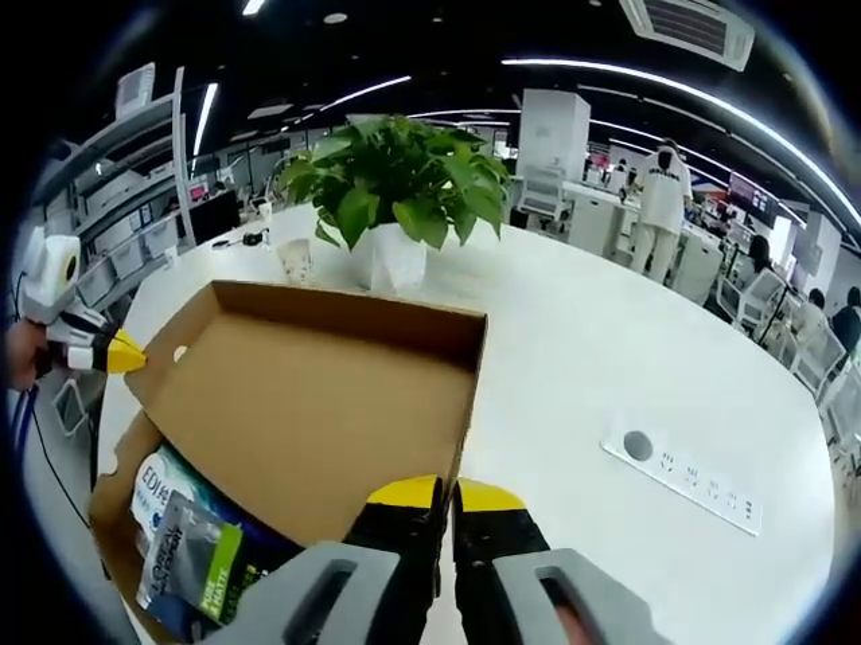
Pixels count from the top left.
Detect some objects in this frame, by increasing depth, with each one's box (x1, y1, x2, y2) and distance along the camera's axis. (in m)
green potted plant: [281, 117, 510, 286], 0.348 m
white desk: [562, 180, 640, 212], 2.398 m
white office chair: [518, 167, 564, 222], 2.554 m

